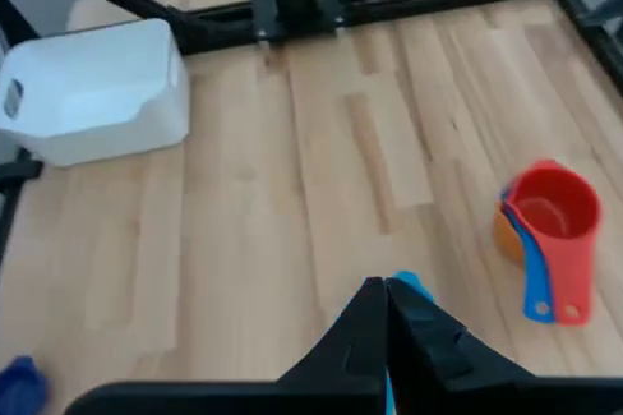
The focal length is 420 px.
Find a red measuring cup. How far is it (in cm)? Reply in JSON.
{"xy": [553, 202], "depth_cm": 39.5}
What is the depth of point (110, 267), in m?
0.428
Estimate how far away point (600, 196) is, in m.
0.427
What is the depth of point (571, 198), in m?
0.380
